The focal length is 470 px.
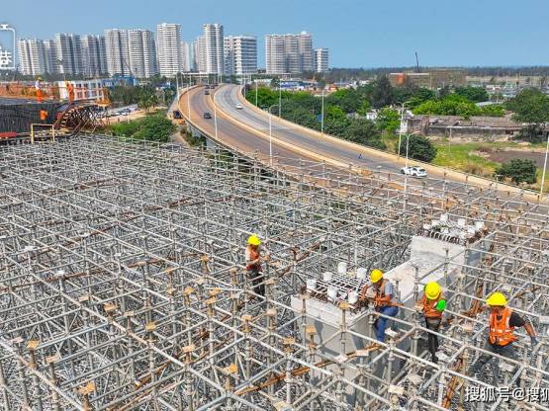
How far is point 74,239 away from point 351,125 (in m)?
60.8

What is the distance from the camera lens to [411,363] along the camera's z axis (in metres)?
7.51

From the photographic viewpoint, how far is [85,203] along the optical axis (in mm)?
19121

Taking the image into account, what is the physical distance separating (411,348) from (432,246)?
4.96 metres

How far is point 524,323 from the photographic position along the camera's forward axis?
27.5 feet

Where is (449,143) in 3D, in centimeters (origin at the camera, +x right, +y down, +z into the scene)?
(2891, -1021, 7798)

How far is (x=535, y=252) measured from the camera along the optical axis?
13469mm

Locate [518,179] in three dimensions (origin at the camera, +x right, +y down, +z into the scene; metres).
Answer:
(24.98, -2.68, 48.21)

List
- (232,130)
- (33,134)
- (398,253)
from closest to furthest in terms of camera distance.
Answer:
1. (398,253)
2. (33,134)
3. (232,130)

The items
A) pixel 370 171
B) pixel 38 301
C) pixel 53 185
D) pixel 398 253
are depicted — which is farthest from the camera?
pixel 370 171

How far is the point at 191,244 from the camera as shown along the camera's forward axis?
15.9m

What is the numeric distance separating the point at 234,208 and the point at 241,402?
11311mm

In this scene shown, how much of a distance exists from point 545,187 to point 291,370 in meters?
50.1

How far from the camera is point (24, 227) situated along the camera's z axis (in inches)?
569

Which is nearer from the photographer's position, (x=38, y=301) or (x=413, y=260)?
(x=38, y=301)

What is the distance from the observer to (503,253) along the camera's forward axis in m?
14.0

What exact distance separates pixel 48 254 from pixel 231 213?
237 inches

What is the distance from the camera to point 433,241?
1325 centimetres

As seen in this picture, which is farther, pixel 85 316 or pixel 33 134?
pixel 33 134

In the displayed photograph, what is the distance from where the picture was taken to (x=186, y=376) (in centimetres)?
750

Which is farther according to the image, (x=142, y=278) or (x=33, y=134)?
(x=33, y=134)

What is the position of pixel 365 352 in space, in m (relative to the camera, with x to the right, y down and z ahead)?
(1.48, 2.39, 7.69)

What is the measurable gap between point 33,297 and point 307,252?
292 inches
